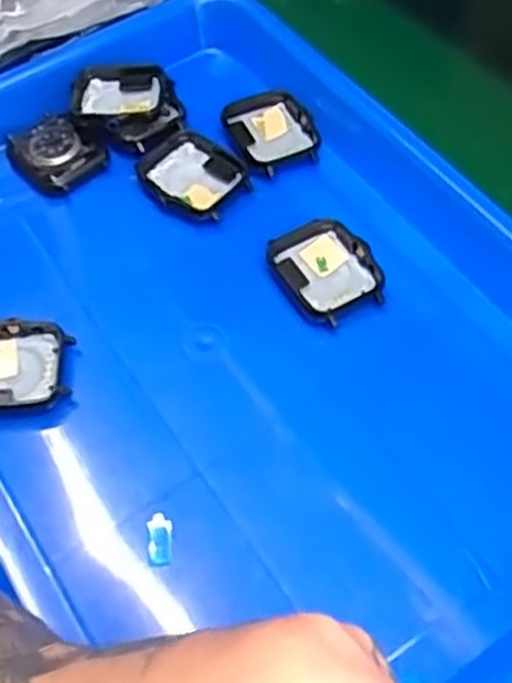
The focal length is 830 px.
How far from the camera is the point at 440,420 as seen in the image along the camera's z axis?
31.8 centimetres

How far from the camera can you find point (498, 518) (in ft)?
0.981

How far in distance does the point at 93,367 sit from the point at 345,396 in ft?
0.332

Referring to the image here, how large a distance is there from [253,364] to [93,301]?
0.073 metres

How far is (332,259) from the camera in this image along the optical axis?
0.350 m

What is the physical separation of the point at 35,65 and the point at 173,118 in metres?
0.072

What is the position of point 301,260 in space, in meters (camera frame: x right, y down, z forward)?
(0.019, -0.034, 0.350)

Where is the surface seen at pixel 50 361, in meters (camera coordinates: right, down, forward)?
(-0.080, 0.008, 0.322)

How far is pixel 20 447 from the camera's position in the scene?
12.41 inches

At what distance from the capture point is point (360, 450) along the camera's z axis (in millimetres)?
317

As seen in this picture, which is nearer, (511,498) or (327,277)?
(511,498)

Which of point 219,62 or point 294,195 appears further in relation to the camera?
point 219,62

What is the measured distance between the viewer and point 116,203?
1.204 feet

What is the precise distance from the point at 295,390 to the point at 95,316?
88 millimetres

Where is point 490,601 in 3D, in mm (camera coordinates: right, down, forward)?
(78, 87, 285)

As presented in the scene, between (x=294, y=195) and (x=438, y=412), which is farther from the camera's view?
(x=294, y=195)

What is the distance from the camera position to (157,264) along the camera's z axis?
34.7 cm

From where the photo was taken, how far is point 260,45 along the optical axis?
415 mm

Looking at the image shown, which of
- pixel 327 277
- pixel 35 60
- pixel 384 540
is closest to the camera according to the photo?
pixel 384 540

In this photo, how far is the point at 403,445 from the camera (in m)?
0.316

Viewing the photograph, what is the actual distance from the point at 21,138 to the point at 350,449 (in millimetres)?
210

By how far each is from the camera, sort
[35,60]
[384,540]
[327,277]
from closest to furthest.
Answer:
[384,540], [327,277], [35,60]
